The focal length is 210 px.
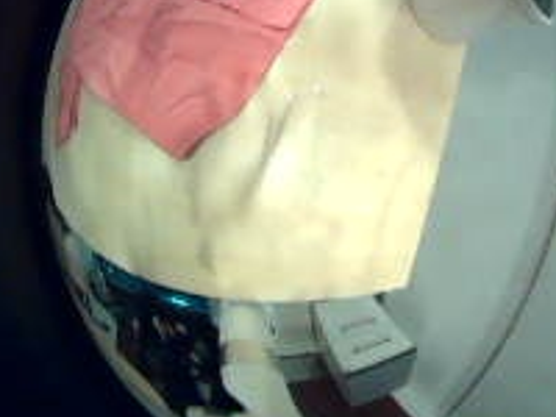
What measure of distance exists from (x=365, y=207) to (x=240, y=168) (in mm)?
208

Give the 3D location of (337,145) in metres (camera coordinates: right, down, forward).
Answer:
(0.085, -0.093, 0.308)

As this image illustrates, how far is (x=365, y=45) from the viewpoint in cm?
24.4

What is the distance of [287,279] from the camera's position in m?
0.395

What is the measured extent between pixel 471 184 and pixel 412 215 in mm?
515

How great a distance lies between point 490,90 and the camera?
40.8 centimetres

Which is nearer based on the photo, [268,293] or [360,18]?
[360,18]

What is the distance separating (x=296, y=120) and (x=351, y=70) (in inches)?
4.47

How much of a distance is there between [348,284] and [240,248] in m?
0.210

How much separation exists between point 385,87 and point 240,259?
364mm

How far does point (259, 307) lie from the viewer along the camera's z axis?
45.7cm

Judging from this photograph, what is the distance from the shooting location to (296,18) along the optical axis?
0.228m

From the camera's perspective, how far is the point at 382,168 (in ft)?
1.058

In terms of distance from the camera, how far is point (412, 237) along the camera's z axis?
0.384m

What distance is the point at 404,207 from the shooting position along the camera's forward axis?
35.4 cm

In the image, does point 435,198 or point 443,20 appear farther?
point 435,198

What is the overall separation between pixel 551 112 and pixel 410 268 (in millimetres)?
693

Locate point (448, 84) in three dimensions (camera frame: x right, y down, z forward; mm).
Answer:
(299, -234, 254)

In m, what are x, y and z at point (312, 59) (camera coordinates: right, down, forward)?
(0.027, -0.203, 0.259)

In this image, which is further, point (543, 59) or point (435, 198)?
point (435, 198)

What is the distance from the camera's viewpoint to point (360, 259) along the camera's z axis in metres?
0.391
